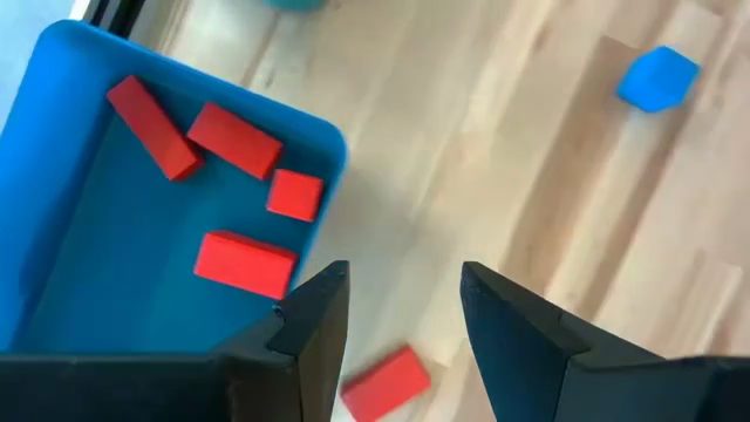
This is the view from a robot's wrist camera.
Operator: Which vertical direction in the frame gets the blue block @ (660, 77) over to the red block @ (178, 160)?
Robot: down
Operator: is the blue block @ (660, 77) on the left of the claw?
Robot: nope
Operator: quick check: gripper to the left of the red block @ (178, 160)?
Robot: nope
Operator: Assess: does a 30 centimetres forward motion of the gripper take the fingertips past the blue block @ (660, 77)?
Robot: yep
